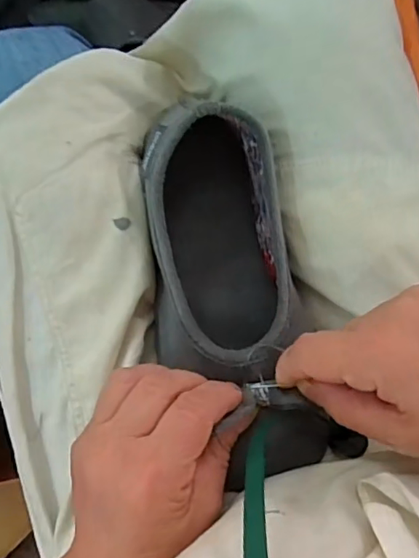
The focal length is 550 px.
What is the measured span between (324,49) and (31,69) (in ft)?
0.541

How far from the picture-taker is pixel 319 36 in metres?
0.308

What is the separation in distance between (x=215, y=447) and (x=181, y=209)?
153 mm

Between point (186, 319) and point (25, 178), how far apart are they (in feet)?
0.389

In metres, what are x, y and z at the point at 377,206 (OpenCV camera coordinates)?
(0.097, -0.042, 0.315)

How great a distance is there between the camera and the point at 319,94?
1.022ft

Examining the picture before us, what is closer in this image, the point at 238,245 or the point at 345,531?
the point at 345,531

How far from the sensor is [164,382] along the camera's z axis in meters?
0.267

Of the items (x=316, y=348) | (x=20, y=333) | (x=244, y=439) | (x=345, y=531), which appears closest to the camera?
(x=345, y=531)

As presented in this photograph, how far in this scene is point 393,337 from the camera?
0.772 feet

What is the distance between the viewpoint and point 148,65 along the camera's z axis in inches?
14.58

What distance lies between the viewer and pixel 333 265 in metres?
0.328

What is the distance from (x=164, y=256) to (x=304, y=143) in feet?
0.345

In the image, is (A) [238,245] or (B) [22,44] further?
(A) [238,245]

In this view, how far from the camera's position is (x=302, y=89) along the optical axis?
313 millimetres

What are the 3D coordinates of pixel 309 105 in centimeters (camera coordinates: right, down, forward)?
(5.7, -9.9, 31.4)

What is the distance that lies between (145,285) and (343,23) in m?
0.187

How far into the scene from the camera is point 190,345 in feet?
1.015

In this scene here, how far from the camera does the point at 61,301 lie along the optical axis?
0.320 metres

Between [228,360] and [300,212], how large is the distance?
99mm

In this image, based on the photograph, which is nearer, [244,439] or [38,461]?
[244,439]

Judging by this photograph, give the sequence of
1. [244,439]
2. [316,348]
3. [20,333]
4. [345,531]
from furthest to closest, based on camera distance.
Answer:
1. [20,333]
2. [244,439]
3. [316,348]
4. [345,531]

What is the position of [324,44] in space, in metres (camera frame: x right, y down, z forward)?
(0.064, -0.132, 0.308)
